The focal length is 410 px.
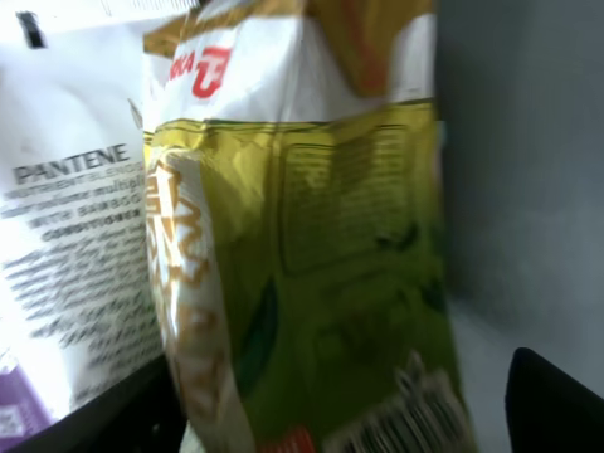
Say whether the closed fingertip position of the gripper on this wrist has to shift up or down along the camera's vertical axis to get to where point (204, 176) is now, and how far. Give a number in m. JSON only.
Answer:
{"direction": "up", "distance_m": 0.042}

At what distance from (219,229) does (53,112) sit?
0.188 ft

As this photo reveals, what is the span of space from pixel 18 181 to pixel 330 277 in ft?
0.236

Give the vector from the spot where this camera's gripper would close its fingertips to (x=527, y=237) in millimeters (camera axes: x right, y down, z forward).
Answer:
(63, -31, 29)

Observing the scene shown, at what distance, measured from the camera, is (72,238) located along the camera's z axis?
0.321ft

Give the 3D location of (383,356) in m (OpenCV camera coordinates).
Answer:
(0.016, 0.026, 0.081)

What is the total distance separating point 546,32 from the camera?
109mm

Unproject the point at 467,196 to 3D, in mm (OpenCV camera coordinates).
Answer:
(53, -9, 126)

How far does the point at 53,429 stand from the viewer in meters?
0.064

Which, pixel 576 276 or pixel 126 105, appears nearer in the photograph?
pixel 126 105

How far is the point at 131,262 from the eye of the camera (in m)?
0.101

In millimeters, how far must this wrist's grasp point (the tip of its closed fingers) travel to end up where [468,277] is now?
62

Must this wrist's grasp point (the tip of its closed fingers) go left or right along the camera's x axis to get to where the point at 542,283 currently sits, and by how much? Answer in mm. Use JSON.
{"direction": "right", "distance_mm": 70}

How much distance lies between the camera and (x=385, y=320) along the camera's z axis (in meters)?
0.081

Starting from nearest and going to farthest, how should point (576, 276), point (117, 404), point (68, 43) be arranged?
point (117, 404) < point (68, 43) < point (576, 276)

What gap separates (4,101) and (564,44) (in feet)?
0.468

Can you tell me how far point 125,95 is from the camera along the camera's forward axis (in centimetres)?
10.3

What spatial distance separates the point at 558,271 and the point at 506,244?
0.019m

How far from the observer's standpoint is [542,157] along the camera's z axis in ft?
0.384

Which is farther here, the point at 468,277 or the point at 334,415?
the point at 468,277

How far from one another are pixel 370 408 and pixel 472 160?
0.081 metres

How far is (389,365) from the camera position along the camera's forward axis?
8.1 cm

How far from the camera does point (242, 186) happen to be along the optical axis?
0.237 ft

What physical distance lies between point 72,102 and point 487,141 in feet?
0.367

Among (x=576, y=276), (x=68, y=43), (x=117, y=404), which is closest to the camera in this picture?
(x=117, y=404)

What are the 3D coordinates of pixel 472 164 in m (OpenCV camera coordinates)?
(0.053, -0.020, 0.123)

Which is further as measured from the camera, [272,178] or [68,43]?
[68,43]
